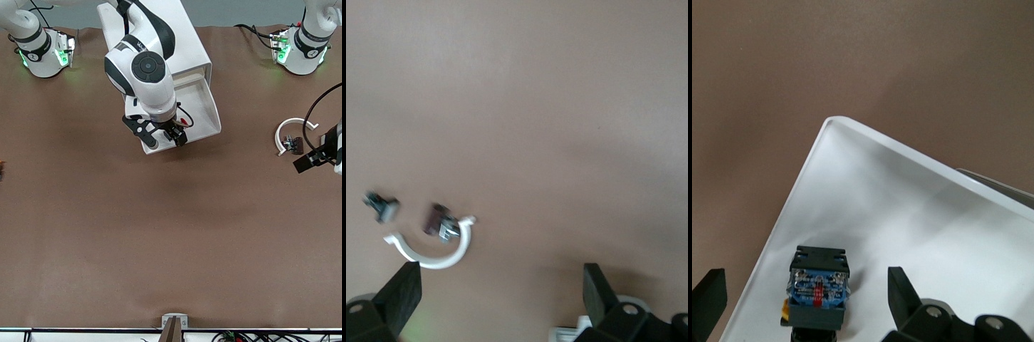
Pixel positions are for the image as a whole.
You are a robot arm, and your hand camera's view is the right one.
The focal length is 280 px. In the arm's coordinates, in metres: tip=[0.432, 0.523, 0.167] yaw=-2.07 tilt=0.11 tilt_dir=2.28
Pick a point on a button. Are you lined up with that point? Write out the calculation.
Button: at (817, 288)
Spot straight below the gripper: (806, 272)
Offset right in the image ≈ 0.007 m
Offset up in the image ≈ -0.005 m
Image right, in the arm's axes = (cos(yaw), sin(yaw)) = (cos(-2.07), sin(-2.07)) = (-0.479, -0.878)
Image up, in the arm's axes = (-sin(yaw), cos(yaw)) = (0.878, -0.479)
Move = offset right * image right + offset up * image up = 0.007 * (-0.479, -0.878) + (-0.005) * (0.878, -0.479) = (-0.008, -0.004) m
Target = tip + move = (0.432, 0.523) + (-0.008, -0.004) = (0.424, 0.519) m
Length of the move = sqrt((-0.008)^2 + (-0.004)^2) = 0.009 m
Lined up (within 0.02 m)? 0.009 < 0.02, so yes
